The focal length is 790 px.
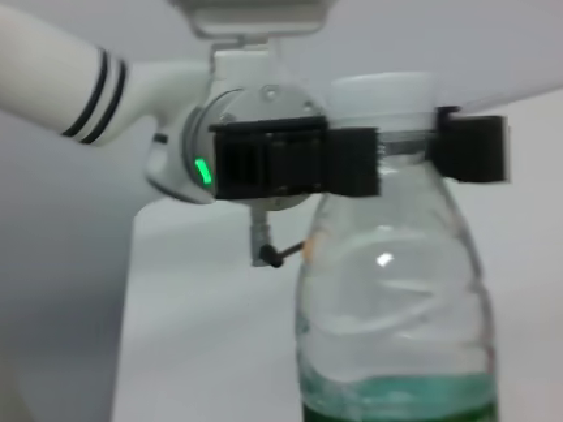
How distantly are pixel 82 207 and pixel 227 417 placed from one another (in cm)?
41.7

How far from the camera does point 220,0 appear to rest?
43.5cm

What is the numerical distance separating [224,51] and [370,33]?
407mm

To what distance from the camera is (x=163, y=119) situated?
1.730ft

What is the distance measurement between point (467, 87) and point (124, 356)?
19.09 inches

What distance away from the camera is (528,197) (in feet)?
2.280

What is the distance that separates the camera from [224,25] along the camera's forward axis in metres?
0.451

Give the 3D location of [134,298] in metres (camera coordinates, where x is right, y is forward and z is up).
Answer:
(-0.130, 0.698, -0.078)

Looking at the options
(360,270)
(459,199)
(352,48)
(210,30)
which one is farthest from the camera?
(352,48)

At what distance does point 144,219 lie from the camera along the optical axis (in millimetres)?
836

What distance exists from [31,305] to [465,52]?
1.875 ft

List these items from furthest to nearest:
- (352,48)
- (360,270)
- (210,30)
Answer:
(352,48) > (210,30) > (360,270)

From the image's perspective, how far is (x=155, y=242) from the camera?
78.3 centimetres

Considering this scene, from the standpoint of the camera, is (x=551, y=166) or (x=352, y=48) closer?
(x=551, y=166)

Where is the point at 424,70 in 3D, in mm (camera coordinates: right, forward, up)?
(155, 862, 153)

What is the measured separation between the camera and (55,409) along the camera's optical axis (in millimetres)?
1005

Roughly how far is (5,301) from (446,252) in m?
0.721

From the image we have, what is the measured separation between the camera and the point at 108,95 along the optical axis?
1.609 ft

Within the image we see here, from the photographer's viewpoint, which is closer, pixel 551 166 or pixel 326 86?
pixel 551 166

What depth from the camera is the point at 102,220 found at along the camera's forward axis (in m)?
0.891

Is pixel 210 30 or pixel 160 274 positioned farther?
pixel 160 274

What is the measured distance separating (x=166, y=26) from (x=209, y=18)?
1.233 feet

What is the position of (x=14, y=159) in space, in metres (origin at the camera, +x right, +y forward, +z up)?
(-0.284, 0.839, 0.055)
